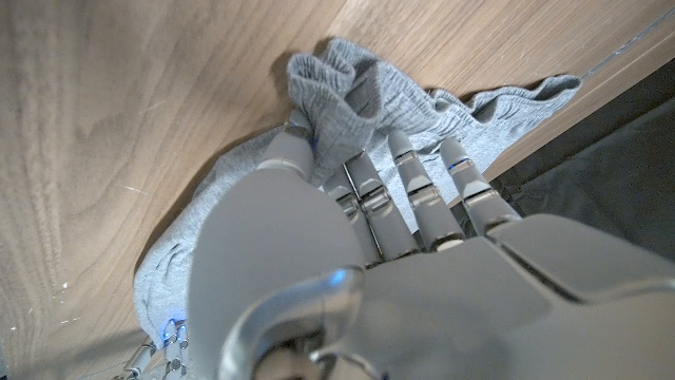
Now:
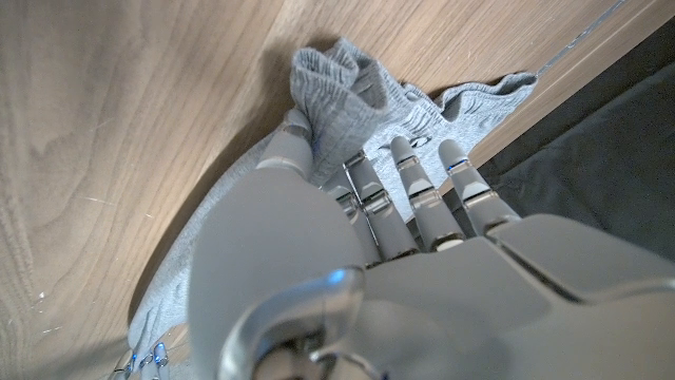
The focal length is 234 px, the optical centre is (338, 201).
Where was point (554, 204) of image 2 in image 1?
[578, 215]
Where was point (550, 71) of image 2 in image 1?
[592, 77]
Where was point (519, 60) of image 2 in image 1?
[567, 64]
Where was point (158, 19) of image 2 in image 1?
out of view
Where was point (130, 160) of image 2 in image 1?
[173, 148]
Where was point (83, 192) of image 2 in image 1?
[122, 180]
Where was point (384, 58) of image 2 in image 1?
[442, 53]
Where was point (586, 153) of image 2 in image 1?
[616, 166]
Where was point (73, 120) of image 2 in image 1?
[124, 100]
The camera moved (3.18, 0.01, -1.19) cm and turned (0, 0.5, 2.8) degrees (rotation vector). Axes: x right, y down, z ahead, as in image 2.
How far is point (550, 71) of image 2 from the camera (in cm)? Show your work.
In image 1: (592, 77)
Lens distortion: small, but non-square pixels can throw off triangulation
Estimated depth ~ 34.2 cm
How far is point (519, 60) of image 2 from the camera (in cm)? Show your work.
In image 1: (567, 64)
Lens distortion: small, but non-square pixels can throw off triangulation
Estimated depth ~ 27.6 cm
